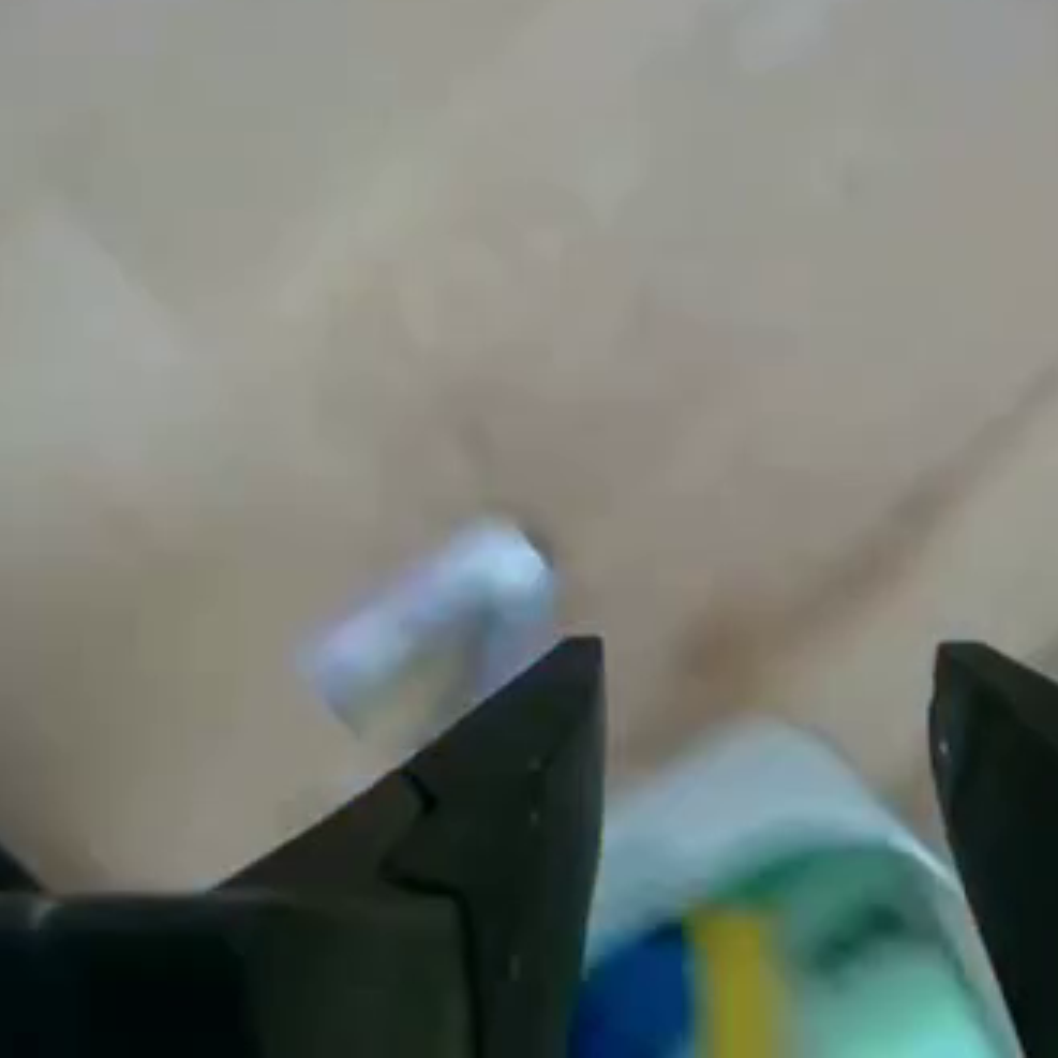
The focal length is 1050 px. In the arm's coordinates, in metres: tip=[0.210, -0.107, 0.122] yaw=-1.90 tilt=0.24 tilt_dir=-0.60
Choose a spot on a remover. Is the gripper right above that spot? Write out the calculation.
Remover: at (432, 615)
Going straight down, the gripper lands at: (672, 503)
Gap right in the picture ≈ -0.057 m
Gap up in the picture ≈ -0.026 m
Picture right, in the arm's axes = (cos(yaw), sin(yaw)) = (cos(-1.90), sin(-1.90)) = (-0.323, -0.946)
Picture up, in the arm's axes = (-sin(yaw), cos(yaw)) = (0.946, -0.323)
Move = gap right * picture right + gap up * picture up = -0.057 * (-0.323, -0.946) + (-0.026) * (0.946, -0.323) = (-0.006, 0.062) m
New position = tip + move = (0.210, -0.107) + (-0.006, 0.062) = (0.204, -0.045) m
Length of the move = sqrt((-0.006)^2 + 0.062^2) = 0.062 m
Lined up (within 0.02 m)? 0.062 >= 0.02, so no
